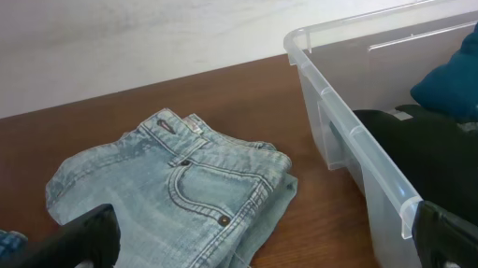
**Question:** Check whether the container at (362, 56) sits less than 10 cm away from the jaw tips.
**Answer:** No

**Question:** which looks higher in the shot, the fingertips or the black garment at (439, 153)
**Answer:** The black garment at (439, 153)

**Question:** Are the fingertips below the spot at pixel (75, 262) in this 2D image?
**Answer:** No

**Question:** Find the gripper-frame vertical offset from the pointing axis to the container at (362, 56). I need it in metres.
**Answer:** Down: 0.027 m

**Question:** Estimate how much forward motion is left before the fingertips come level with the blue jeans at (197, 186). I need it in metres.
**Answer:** 0.166 m

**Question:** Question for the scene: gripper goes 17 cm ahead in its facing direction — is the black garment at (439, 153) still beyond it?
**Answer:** No

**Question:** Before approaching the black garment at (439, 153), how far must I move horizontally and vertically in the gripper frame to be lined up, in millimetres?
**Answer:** Right: 137 mm, down: 65 mm

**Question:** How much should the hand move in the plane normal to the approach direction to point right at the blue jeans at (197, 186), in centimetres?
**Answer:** Left: 7.0 cm, down: 12.6 cm

